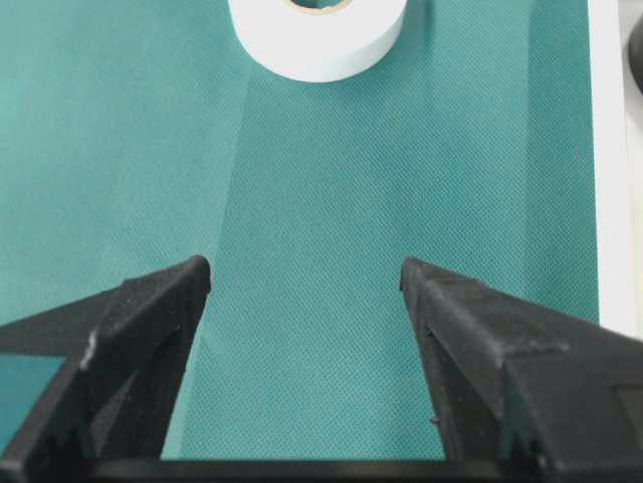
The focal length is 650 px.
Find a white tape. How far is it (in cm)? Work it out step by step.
Pixel: (316, 44)
Opposite edges: (239, 41), (395, 41)
Span in pixels = 395 - 239 = 156 px
True span ≈ 6.6 cm
Depth = focal length * true span / span in pixels = 650 * 6.6 / 156 = 27.5 cm
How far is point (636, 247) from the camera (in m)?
0.250
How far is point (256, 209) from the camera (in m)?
0.260
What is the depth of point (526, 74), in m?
0.275
